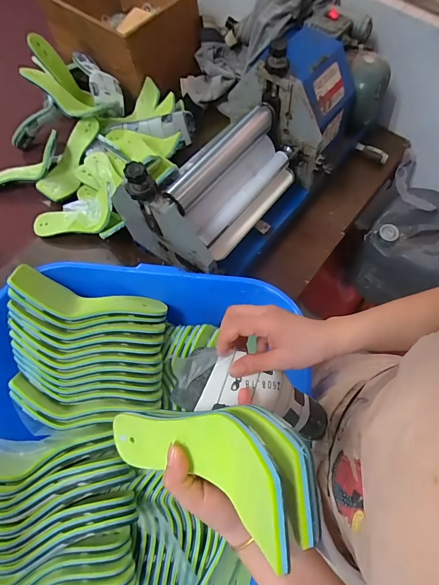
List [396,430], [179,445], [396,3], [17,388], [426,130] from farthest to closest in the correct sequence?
1. [426,130]
2. [396,3]
3. [17,388]
4. [179,445]
5. [396,430]

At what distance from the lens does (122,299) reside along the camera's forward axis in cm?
57.2

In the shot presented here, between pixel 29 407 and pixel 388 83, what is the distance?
97.7 cm

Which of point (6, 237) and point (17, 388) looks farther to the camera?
point (6, 237)

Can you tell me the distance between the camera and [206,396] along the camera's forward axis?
325mm

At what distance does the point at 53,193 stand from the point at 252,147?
491 mm

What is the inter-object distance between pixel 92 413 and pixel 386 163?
0.901 meters

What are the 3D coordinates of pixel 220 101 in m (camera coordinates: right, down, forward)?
(0.015, -0.507, 0.934)

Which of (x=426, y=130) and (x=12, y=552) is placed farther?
(x=426, y=130)

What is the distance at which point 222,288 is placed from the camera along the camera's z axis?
1.810 ft

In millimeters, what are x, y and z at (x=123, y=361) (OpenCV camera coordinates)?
(-151, 119, 526)

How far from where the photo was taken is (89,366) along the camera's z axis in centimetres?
52.4

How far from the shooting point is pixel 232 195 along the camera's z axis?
2.104ft

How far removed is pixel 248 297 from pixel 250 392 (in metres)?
0.240

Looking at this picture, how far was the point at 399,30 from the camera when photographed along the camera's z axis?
703 millimetres

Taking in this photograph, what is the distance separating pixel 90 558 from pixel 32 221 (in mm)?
717

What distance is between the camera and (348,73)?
69.6cm

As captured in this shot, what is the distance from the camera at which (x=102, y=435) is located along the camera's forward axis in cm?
50.9

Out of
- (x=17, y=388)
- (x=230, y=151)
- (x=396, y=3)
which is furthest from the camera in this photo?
(x=396, y=3)

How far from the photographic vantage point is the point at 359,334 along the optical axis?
0.314 m

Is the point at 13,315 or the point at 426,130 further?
the point at 426,130

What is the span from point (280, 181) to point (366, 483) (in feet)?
2.087

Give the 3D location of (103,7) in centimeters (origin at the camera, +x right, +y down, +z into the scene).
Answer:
(-32.3, -82.3, 110.5)
